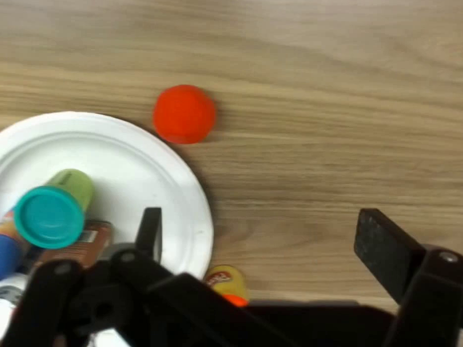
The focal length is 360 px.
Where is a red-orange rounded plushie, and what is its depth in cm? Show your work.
Position in the image: (184, 114)
Opposite edges: (153, 114), (215, 114)
Span in the image = 215 - 153 = 62 px
Real span ≈ 4.4 cm
Depth = focal length * real span / span in the image = 360 * 4.4 / 62 = 25.5 cm
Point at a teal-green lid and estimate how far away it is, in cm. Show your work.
Position in the image: (47, 209)
Opposite edges: (25, 194), (73, 242)
Span in the image = sqrt((73 - 25)^2 + (242 - 194)^2) = 68 px
Real span ≈ 5.0 cm
Depth = focal length * real span / span in the image = 360 * 5.0 / 68 = 26.5 cm
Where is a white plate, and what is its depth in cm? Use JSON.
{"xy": [89, 142], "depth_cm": 29.9}
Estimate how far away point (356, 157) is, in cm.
29.9
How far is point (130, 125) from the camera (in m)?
0.277
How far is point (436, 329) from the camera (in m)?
0.078
